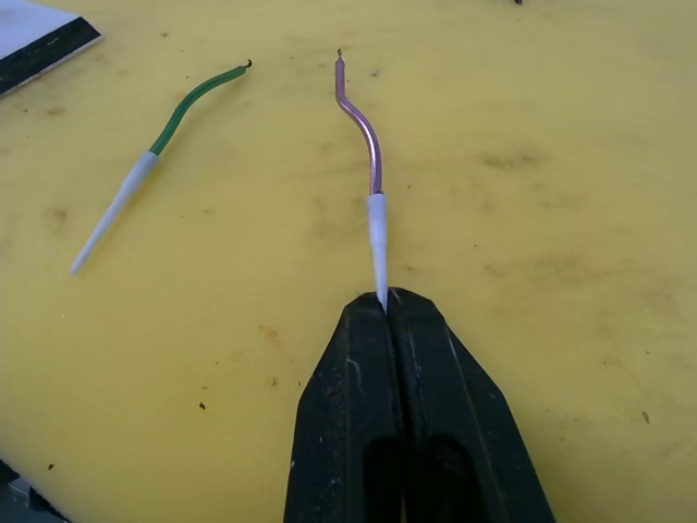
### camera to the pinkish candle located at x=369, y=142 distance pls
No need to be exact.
It's 13 centimeters away.

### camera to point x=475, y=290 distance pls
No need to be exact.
It's 10 centimeters away.

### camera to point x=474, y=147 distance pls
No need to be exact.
It's 13 centimeters away.

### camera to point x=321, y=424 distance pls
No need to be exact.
It's 6 centimeters away.

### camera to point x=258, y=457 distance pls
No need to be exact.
It's 8 centimeters away.

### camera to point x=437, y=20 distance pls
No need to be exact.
It's 18 centimeters away.

